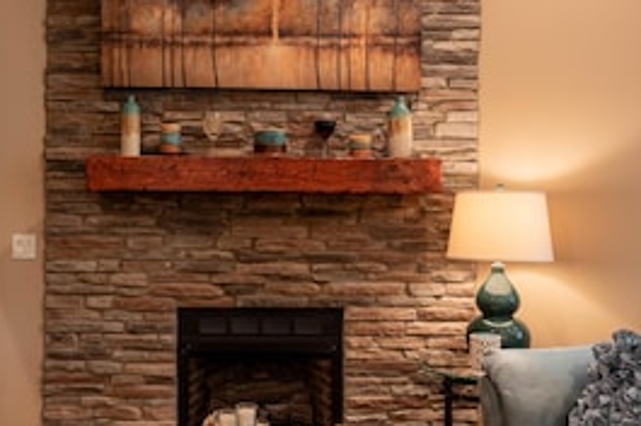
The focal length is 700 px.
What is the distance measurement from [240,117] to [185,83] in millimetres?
305

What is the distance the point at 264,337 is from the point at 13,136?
1.51 metres

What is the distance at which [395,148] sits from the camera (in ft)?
10.6

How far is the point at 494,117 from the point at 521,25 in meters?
0.44

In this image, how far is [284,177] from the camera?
3.13m

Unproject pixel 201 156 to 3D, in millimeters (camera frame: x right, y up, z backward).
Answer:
(-561, 263, -3238)

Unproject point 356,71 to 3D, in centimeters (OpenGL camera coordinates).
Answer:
(16, 66, -332)

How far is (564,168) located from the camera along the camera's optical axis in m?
3.23

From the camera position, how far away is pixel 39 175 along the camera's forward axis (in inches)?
128

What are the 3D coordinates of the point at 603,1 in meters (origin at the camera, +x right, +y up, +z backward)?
(1.22, 0.92, -3.16)

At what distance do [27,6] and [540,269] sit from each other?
8.88 ft

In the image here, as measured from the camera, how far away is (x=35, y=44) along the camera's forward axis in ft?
10.7

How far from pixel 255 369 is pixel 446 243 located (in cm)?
112

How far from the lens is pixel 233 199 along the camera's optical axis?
334 cm

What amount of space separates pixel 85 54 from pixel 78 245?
3.00 feet

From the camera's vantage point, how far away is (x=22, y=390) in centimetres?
318

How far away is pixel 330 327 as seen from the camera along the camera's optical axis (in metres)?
3.36

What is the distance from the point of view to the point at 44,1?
3291mm
